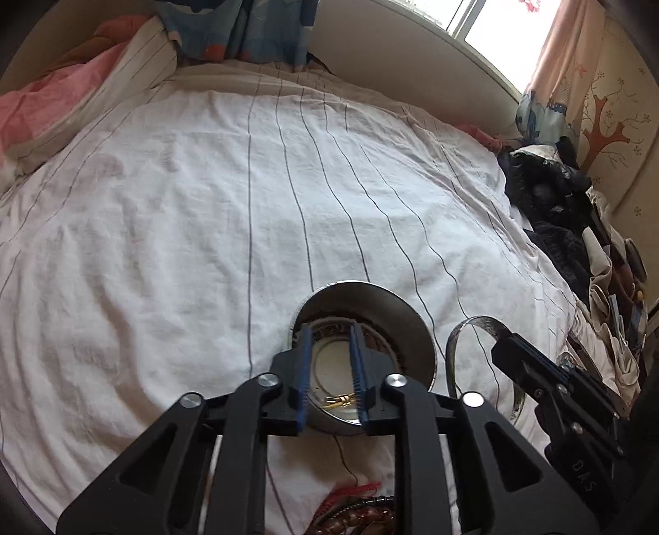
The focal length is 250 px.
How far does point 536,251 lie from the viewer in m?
0.457

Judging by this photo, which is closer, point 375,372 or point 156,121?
point 375,372

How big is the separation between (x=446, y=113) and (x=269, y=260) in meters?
1.101

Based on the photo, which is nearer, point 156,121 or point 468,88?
point 156,121

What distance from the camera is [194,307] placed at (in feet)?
0.494

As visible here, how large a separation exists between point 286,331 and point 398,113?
737 millimetres

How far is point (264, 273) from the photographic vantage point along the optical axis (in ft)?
0.656

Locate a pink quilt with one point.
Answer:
(41, 103)

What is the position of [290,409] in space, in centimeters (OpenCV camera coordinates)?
(-1.1, 4.3, 6.8)

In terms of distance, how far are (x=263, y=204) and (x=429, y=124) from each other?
73.3 cm

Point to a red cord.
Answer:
(354, 492)

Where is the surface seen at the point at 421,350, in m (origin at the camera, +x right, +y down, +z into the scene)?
(0.066, 0.057, 0.164)

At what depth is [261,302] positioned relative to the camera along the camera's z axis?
0.185m

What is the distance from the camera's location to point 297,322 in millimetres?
149

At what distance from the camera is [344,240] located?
25.9 cm

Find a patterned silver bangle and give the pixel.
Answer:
[474, 323]

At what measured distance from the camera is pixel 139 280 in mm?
136

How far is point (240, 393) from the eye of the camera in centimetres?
7.2

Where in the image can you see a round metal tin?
(412,325)

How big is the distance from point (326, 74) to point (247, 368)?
903mm

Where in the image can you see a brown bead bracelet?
[358, 519]

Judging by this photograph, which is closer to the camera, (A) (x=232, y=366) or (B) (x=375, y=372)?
(B) (x=375, y=372)

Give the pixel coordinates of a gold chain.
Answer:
(340,401)
